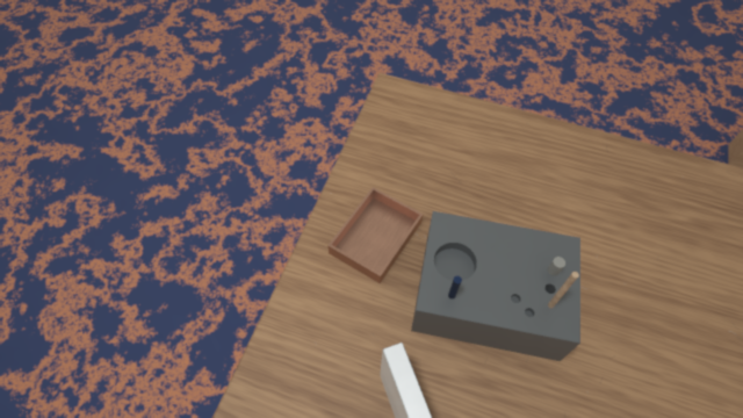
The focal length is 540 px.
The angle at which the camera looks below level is 58°.
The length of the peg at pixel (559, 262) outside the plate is 0.018 m.
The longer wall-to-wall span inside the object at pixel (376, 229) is 0.084 m.
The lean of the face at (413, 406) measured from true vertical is 90°.
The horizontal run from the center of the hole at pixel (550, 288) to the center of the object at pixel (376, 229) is 0.184 m.
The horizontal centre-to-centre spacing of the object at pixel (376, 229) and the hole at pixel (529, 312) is 0.177 m.
